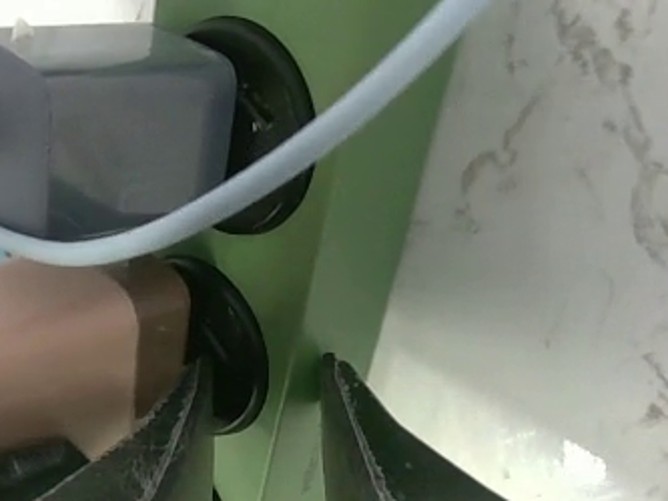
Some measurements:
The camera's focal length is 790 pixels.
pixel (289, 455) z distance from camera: 15.1 cm.
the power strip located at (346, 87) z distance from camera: 11.9 cm.
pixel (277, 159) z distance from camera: 11.6 cm.
